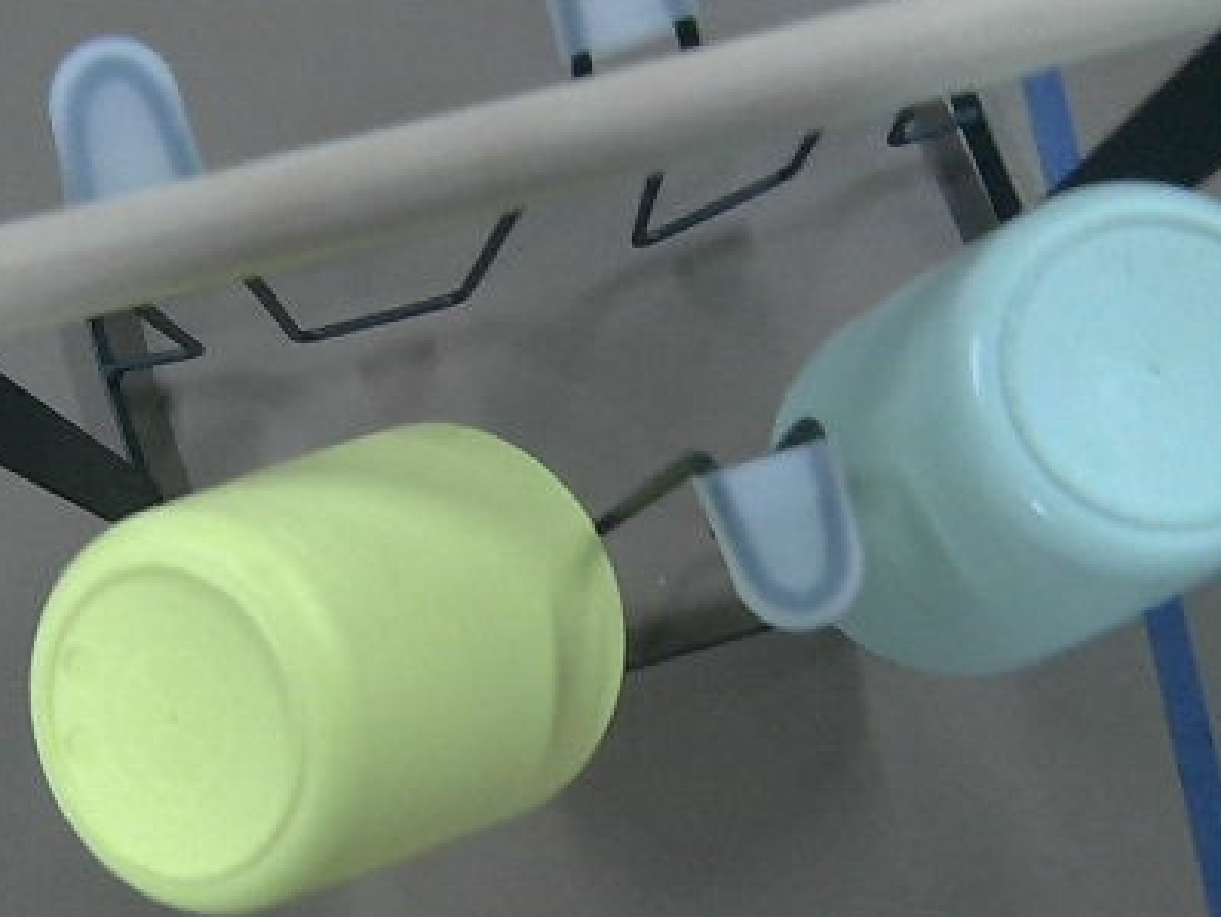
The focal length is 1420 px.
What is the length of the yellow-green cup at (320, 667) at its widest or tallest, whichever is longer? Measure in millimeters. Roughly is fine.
The object referred to as the yellow-green cup at (320, 667) is roughly 104 millimetres long.
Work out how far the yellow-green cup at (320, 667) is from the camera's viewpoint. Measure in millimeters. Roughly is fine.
The camera is separated from the yellow-green cup at (320, 667) by 197 millimetres.
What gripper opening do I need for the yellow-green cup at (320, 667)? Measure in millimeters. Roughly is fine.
The breadth of the yellow-green cup at (320, 667) is about 62 millimetres.
